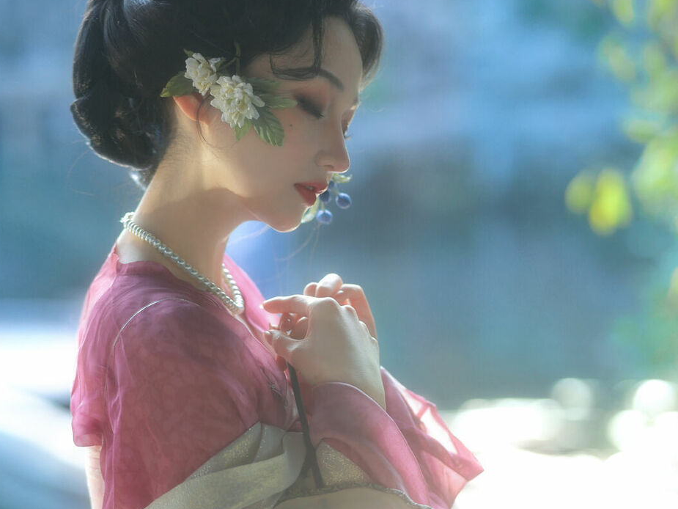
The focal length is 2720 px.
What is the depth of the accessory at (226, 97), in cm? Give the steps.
Opposite edges: (169, 79), (283, 143)
Actual size ~ 10.8 cm
Size in the image = sqrt((283 - 169)**2 + (143 - 79)**2) = 131 px
Depth = focal length * actual size / size in the image = 2720 * 10.8 / 131 = 224.2 cm
